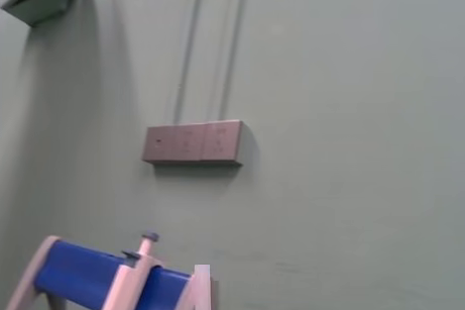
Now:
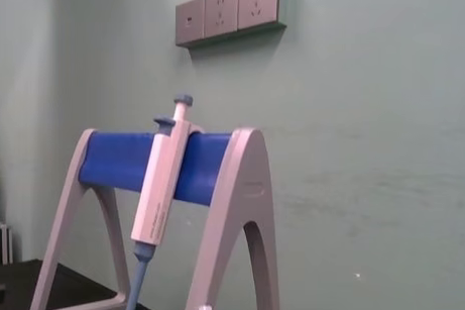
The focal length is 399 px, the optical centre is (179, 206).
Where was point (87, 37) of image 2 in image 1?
[59, 133]
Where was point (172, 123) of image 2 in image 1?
[138, 257]
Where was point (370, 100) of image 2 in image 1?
[308, 243]
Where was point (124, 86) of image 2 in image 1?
[87, 185]
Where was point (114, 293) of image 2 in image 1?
out of view
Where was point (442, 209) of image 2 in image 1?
out of view
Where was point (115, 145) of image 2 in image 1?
[77, 259]
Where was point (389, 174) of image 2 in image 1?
out of view
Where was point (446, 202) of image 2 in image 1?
out of view
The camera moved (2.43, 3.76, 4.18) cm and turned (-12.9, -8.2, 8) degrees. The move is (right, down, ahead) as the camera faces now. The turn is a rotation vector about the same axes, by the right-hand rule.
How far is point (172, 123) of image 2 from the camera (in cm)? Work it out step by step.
In image 1: (138, 257)
Lens distortion: small
With the camera's turn undone = (138, 257) rotated by (12.9, 8.2, -8) degrees = (197, 168)
Shift in y = 168 - 123 = 45 px
Pixels from centre = 168 - 206 = -38 px
Depth = (focal length · move down - pixels from centre · move ahead) / shift = (399 · 3.76 - (-38) · 4.18) / 45 = (1500.24 - (-158.84)) / 45 = 1659.08 / 45 = 36.9 cm
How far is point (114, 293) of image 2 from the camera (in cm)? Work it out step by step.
In image 1: out of view, so can't triangulate
Estimated depth ≈ 67.8 cm
